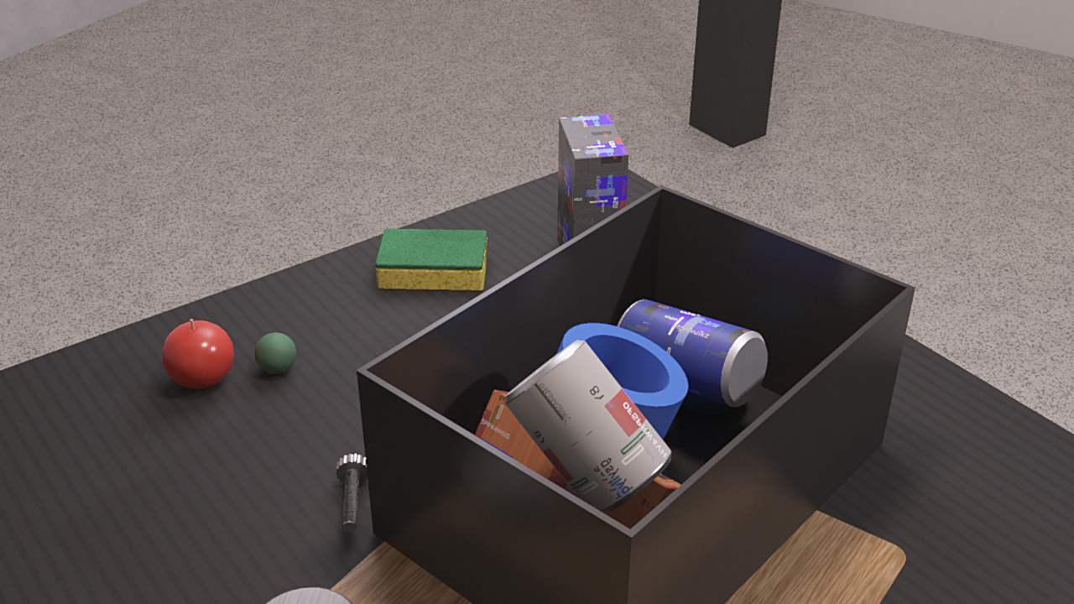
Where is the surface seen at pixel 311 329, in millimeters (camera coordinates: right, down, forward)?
(-230, 28, 1252)

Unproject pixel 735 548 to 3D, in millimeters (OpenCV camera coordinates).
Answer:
(149, 185, 923)

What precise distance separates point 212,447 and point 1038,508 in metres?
0.720

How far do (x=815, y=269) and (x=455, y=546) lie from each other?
395mm

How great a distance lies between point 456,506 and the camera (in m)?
0.903

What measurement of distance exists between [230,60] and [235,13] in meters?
0.420

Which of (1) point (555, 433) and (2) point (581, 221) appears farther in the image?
(2) point (581, 221)

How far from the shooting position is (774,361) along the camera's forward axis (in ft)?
3.756

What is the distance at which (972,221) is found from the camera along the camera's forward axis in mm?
3132

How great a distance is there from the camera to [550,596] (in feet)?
2.855

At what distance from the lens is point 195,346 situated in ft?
3.726

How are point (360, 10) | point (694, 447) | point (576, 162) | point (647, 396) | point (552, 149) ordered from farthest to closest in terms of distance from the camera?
point (360, 10)
point (552, 149)
point (576, 162)
point (694, 447)
point (647, 396)

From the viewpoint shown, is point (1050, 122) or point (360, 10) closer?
point (1050, 122)

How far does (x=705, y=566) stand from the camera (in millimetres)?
890

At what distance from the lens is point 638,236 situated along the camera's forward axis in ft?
3.757

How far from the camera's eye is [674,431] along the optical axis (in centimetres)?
111.5

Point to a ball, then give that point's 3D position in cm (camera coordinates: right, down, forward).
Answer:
(275, 353), at (-24.8, 4.9, 116.6)

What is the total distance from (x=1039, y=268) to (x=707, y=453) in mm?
2153
